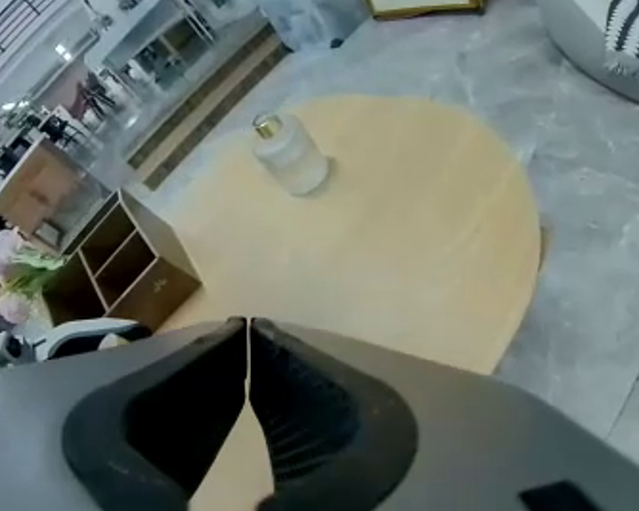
[INFO] line length pixel (27, 274) to pixel (169, 159) (cm): 158
[INFO] camera distance difference pixel (169, 159) vs pixel (402, 213) (cm): 132
[INFO] camera range to pixel (437, 88) (cm): 95
[INFO] line length pixel (402, 213) to pixel (412, 27) (cm): 149
[INFO] 3D dist pixel (148, 98) to pixel (286, 48) (cm): 148
[INFO] pixel (286, 48) z distance from camera (cm): 172
[INFO] depth reading for pixel (412, 27) (cm): 120
